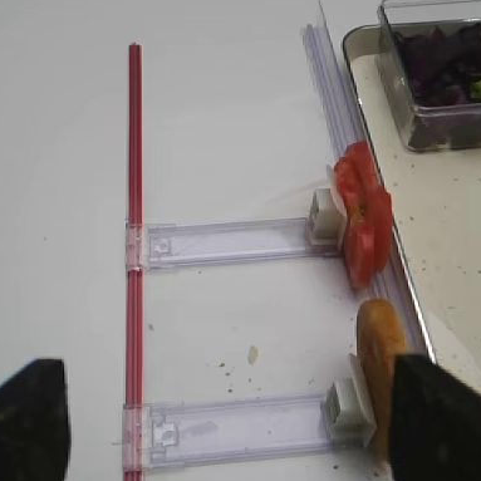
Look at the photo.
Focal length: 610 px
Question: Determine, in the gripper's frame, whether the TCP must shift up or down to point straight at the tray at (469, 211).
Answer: Down

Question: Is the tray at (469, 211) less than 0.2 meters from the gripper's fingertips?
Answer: No

